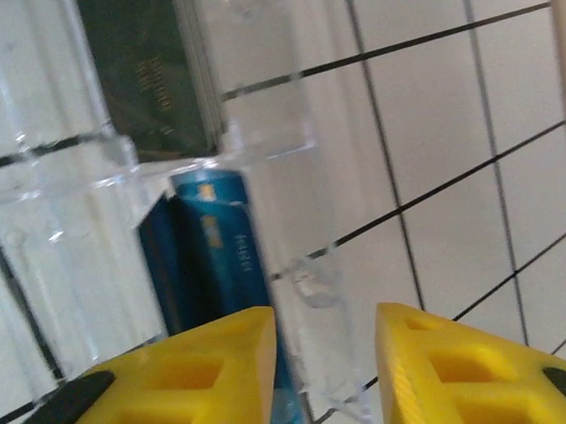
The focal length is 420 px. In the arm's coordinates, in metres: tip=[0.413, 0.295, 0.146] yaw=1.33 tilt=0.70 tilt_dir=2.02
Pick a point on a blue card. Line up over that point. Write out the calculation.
Blue card: at (224, 263)
Going straight down, the gripper lands at: (253, 285)
Offset right in the image ≈ -0.003 m
Offset up in the image ≈ 0.004 m
Image right, in the arm's axes = (cos(yaw), sin(yaw)) = (cos(1.33), sin(1.33)) = (0.238, 0.971)
Image up, in the arm's axes = (-sin(yaw), cos(yaw)) = (-0.971, 0.238)
Move = offset right · image right + offset up · image up = -0.003 · (0.238, 0.971) + 0.004 · (-0.971, 0.238) = (-0.005, -0.002) m
New position = tip + move = (0.413, 0.295) + (-0.005, -0.002) = (0.408, 0.293) m
Distance to move = √((-0.005)² + (-0.002)²) = 0.005 m
Lined up already (within 0.02 m)? 0.005 < 0.02, so yes
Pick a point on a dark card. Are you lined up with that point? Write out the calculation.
Dark card: at (133, 49)
Going straight down, the gripper lands at: (253, 285)
Offset right in the image ≈ -0.028 m
Offset up in the image ≈ 0.069 m
Image right, in the arm's axes = (cos(yaw), sin(yaw)) = (cos(1.33), sin(1.33)) = (0.238, 0.971)
Image up, in the arm's axes = (-sin(yaw), cos(yaw)) = (-0.971, 0.238)
Move = offset right · image right + offset up · image up = -0.028 · (0.238, 0.971) + 0.069 · (-0.971, 0.238) = (-0.074, -0.011) m
New position = tip + move = (0.413, 0.295) + (-0.074, -0.011) = (0.339, 0.284) m
Distance to move = √((-0.074)² + (-0.011)²) = 0.075 m
Lined up (within 0.02 m)? 0.075 ≥ 0.02, so no
